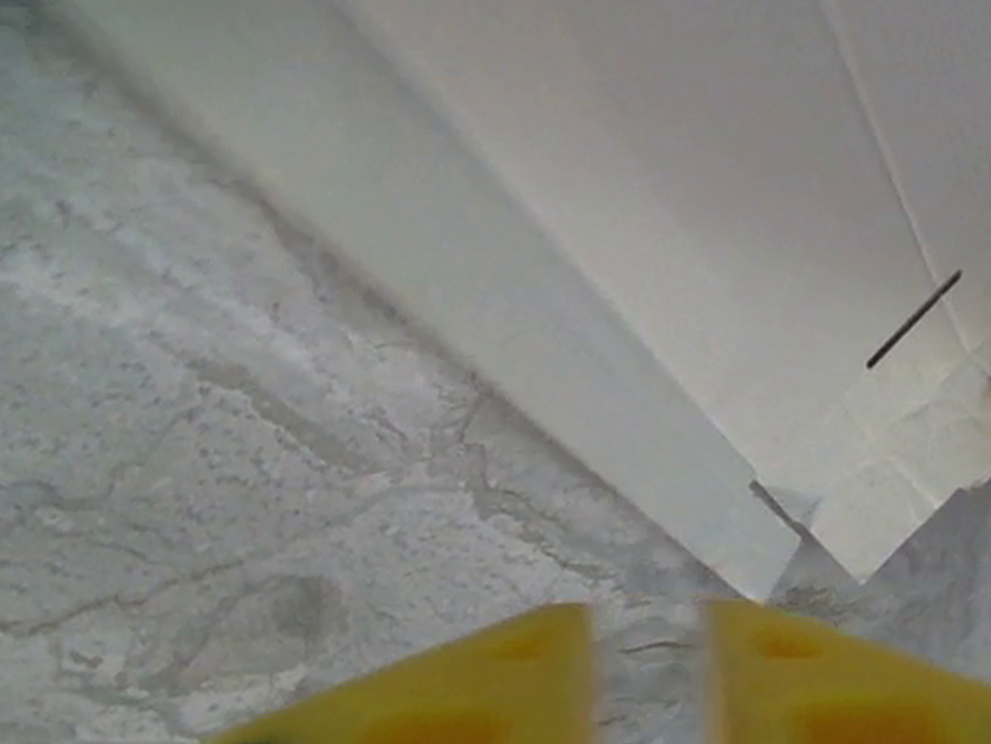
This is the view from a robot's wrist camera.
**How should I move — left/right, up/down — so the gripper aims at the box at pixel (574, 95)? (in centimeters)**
1.2 cm to the left / 3.4 cm up

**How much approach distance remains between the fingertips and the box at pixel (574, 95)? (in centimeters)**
Approximately 9.7 cm

